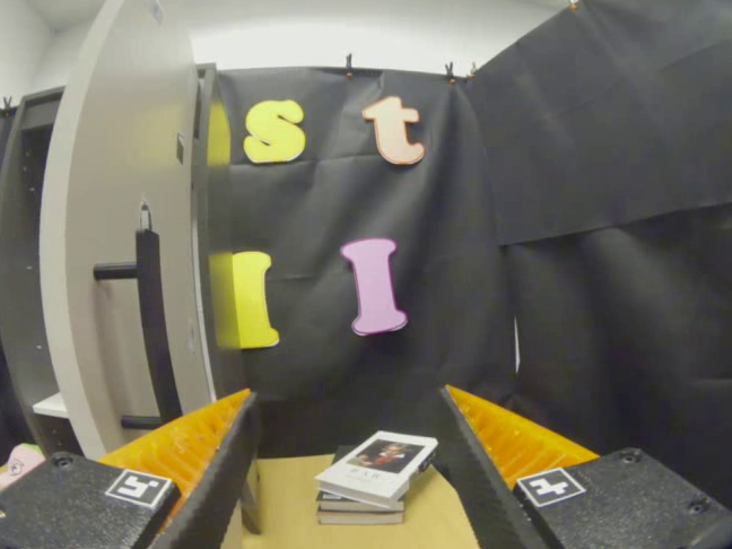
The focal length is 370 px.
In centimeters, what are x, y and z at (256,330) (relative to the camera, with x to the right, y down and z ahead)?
(-30.0, 17.9, 96.5)

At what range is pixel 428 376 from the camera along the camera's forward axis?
1.06 meters

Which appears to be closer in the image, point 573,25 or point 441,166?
point 573,25

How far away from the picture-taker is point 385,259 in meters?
1.05

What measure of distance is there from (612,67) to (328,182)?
0.91 m

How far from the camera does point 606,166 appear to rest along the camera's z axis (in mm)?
689

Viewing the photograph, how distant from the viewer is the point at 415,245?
1.07 metres

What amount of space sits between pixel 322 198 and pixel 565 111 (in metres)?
0.77

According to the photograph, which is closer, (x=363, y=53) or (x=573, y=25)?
(x=573, y=25)

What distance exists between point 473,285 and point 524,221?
27.2 cm

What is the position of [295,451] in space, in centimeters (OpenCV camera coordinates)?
(-20.4, 61.4, 97.0)

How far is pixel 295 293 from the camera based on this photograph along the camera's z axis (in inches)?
39.98

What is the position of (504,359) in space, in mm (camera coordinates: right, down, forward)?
(452, 318, 1094)

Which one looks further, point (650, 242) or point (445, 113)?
point (445, 113)

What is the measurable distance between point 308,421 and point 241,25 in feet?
5.54

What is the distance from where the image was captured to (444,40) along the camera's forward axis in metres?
1.23

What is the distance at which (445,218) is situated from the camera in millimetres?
1117

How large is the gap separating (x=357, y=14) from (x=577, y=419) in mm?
1875

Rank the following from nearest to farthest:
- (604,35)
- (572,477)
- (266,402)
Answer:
(572,477)
(604,35)
(266,402)

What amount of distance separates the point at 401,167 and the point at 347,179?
7.43 inches

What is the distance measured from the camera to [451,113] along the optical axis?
3.853ft

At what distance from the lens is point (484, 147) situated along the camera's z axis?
3.764ft

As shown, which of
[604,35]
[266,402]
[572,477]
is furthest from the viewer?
[266,402]
